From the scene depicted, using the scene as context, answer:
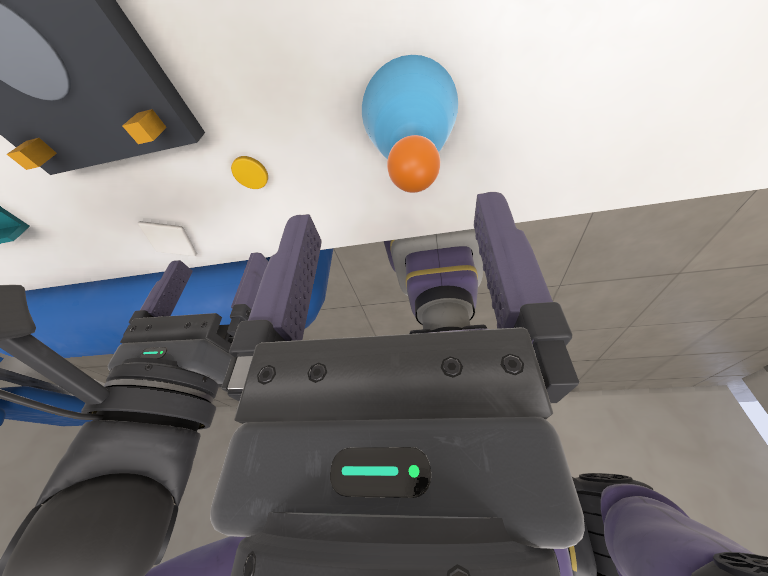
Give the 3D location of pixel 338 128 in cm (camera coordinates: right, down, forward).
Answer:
(-4.0, -13.9, 25.5)

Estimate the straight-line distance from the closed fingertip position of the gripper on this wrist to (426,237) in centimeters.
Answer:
48.6

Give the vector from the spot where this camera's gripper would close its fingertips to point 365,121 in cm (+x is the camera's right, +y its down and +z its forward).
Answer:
(-1.9, -10.7, 11.3)

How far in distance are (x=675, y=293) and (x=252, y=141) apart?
93.81 inches

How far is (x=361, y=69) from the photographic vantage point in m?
0.22

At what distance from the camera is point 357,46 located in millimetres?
209

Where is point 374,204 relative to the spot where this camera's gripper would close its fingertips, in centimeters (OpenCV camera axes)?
(-1.4, -6.1, 19.2)

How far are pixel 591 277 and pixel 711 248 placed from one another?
51.2 cm

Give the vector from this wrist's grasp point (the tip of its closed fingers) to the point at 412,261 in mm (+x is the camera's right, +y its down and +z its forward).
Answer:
(56, -25, 483)

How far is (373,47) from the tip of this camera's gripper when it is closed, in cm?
16.5

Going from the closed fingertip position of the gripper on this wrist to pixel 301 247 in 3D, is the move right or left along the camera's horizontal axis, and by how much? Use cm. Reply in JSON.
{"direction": "left", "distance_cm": 3.6}

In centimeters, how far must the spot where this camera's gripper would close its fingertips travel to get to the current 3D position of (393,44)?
16.5

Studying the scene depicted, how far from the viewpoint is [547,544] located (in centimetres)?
4.8

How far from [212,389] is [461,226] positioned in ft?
0.95

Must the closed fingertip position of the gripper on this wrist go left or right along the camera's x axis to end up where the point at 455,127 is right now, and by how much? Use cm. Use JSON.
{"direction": "right", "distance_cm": 5.8}

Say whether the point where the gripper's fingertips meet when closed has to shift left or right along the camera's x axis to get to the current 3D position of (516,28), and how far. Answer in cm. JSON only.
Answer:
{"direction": "right", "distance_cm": 8.7}

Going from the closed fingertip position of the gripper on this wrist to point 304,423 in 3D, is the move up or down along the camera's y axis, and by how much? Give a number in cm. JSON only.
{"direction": "down", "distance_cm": 5.9}

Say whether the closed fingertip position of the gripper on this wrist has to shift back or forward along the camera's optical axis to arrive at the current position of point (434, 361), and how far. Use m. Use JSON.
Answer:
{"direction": "back", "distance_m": 0.060}

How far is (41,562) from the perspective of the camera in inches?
5.03

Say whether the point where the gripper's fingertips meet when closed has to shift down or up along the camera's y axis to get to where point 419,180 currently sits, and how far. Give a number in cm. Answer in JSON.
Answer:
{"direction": "up", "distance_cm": 3.9}
